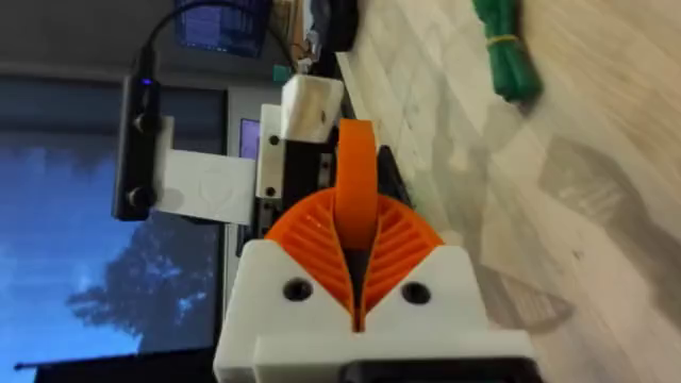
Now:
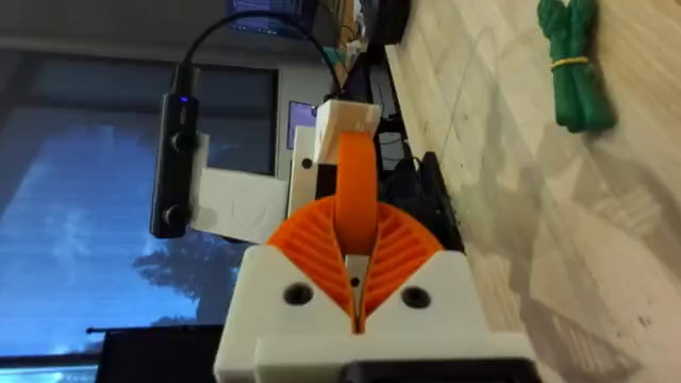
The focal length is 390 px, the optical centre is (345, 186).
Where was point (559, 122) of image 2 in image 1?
[496, 93]
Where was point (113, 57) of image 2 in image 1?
[47, 76]
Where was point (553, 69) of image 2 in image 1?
[489, 48]
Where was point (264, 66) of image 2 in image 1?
[213, 87]
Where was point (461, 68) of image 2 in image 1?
[409, 65]
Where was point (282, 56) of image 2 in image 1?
[231, 77]
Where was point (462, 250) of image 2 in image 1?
hidden
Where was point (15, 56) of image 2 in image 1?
out of view
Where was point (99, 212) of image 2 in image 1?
[30, 240]
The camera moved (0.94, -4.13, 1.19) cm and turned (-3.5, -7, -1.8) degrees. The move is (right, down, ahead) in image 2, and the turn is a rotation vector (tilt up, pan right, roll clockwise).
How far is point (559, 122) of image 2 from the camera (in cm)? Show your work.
In image 1: (496, 93)
Lens distortion: small
With the camera's turn undone = (496, 93) rotated by (3.5, 7, 1.8) degrees = (561, 67)
Disparity in y = 67 - 122 = -55 px
Pixels from centre = 67 - 186 = -119 px
Depth = (focal length × move down - pixels from centre × move ahead) / disparity = (390 × (-4.13) - (-119) × 1.19) / (-55) = (-1610.7 - (-141.61)) / (-55) = -1469.09 / (-55) = 26.7 cm
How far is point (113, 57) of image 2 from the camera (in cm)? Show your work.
In image 1: (47, 76)
Lens distortion: small
With the camera's turn undone = (47, 76) rotated by (3.5, 7, 1.8) degrees = (115, 52)
Disparity in y = 52 - 57 = -5 px, too small to triangulate
Depth ≈ 251.4 cm
